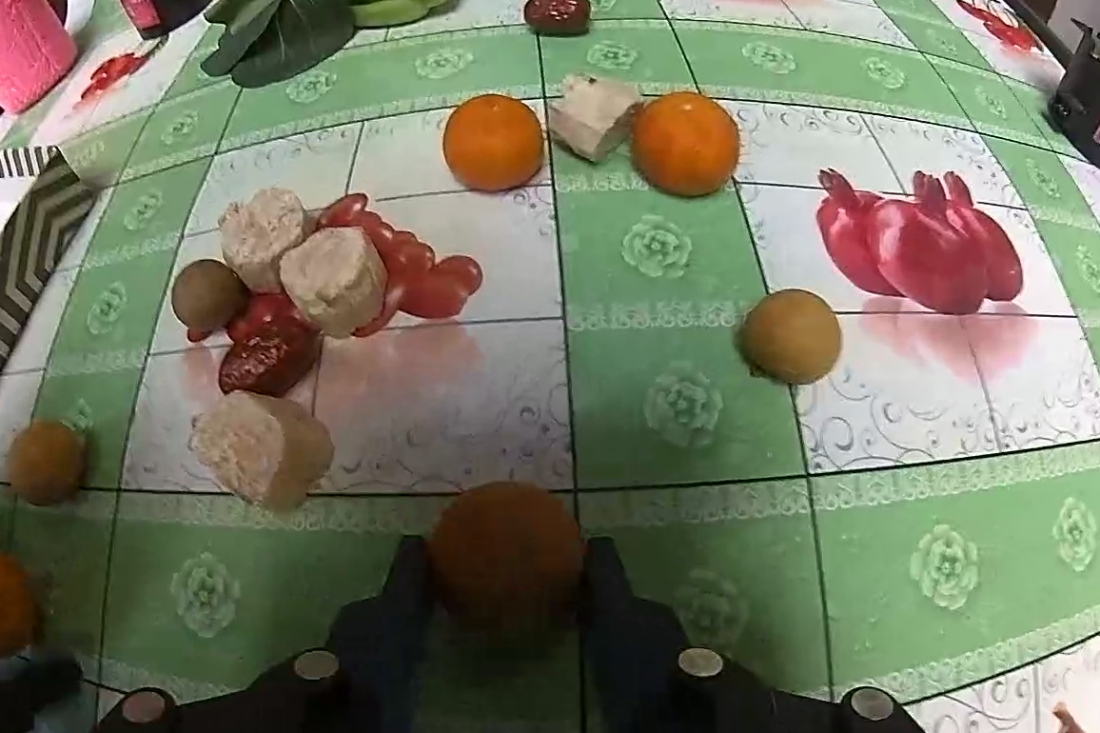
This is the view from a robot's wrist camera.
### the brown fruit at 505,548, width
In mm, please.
Looks like 29 mm.

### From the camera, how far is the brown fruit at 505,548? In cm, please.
It's 10.7 cm away.

